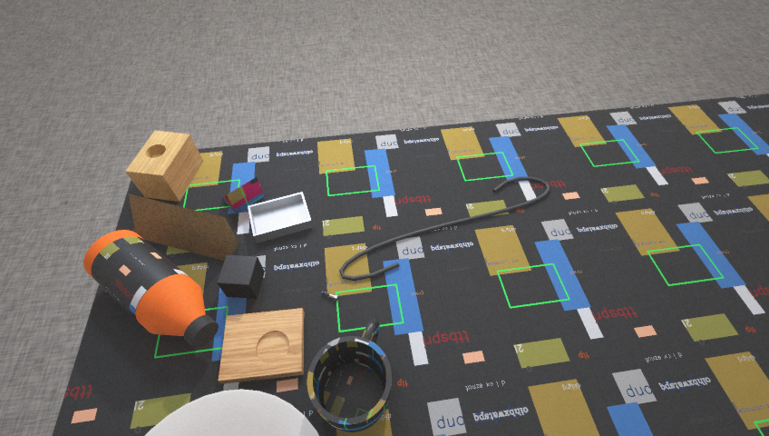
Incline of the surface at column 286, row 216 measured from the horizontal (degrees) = 0
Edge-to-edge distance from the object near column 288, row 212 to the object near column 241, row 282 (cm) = 4
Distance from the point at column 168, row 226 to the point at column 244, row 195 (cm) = 10
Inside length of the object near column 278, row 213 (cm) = 7
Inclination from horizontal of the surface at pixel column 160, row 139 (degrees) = 1
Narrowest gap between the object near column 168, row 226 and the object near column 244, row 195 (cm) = 4
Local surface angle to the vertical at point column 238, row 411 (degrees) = 62
